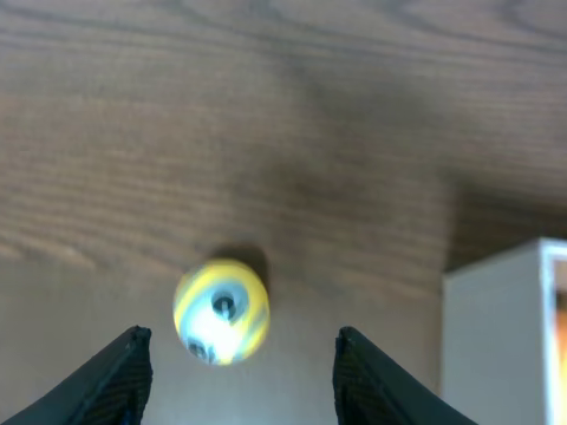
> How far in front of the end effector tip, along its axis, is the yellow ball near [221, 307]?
0.096m
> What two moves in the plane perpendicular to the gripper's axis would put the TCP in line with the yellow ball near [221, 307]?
0.007m to the left, then 0.068m down
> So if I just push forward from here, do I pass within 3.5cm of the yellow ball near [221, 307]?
no
